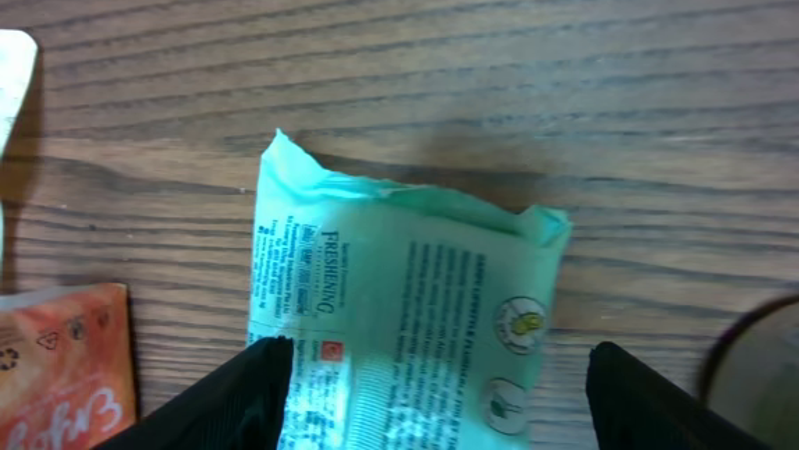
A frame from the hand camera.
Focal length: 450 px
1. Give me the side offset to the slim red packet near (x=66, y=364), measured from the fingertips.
9.2 cm left.
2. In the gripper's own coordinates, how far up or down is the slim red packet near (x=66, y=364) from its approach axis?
1.2 cm down.
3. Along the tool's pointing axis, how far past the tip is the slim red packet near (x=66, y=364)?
1.1 cm.
